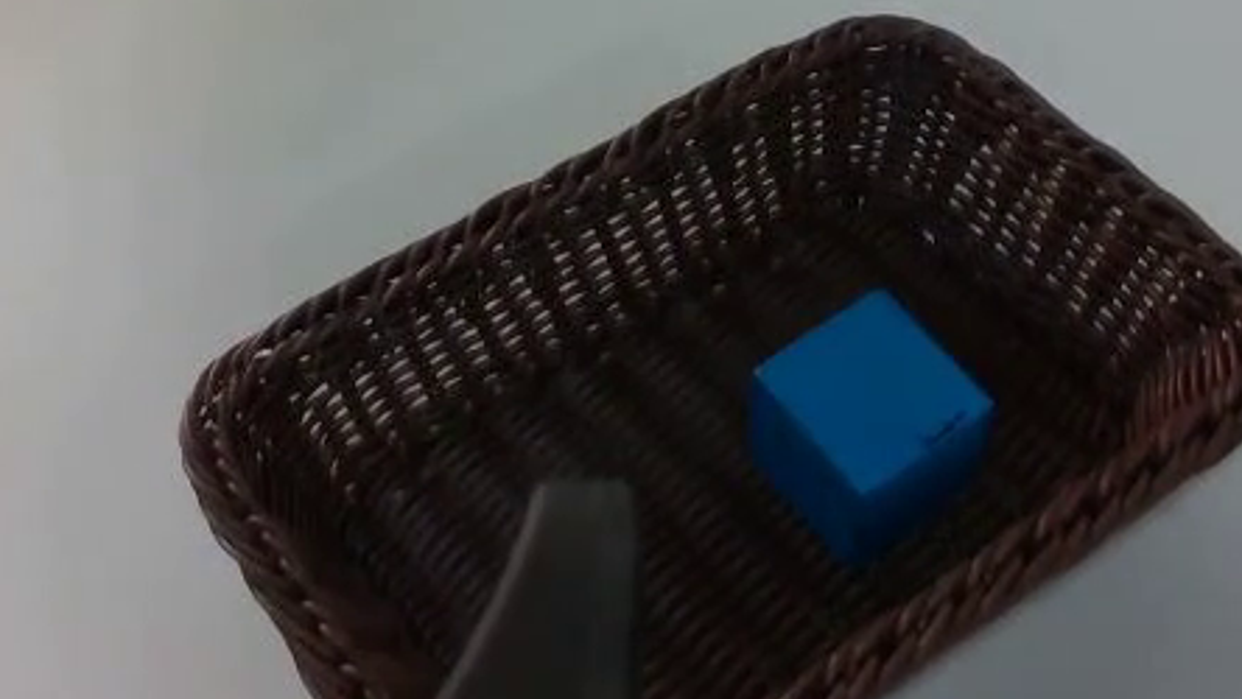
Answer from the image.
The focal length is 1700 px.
The big blue block @ (871,429) width, in m? Format: JSON -> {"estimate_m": 0.066}
Determine whether the basket @ (580,331) or the big blue block @ (871,429) is closer to the camera. Format: JSON -> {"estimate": "big blue block"}
